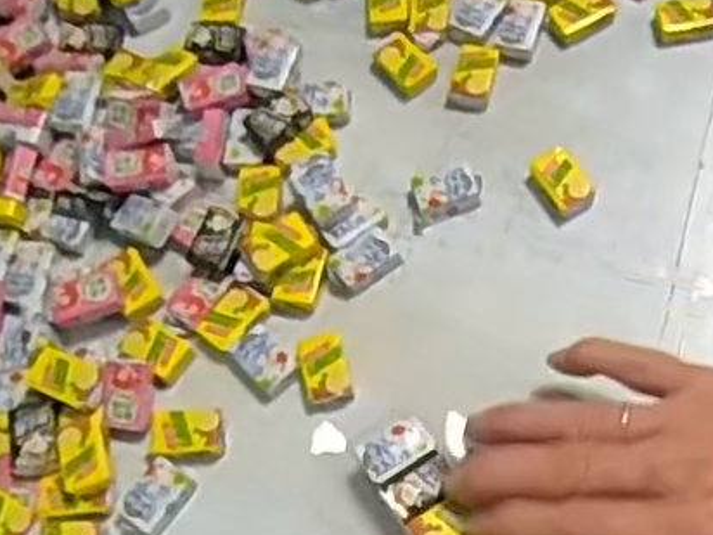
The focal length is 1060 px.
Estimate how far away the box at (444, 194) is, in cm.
42.5
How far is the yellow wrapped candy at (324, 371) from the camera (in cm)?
39.8
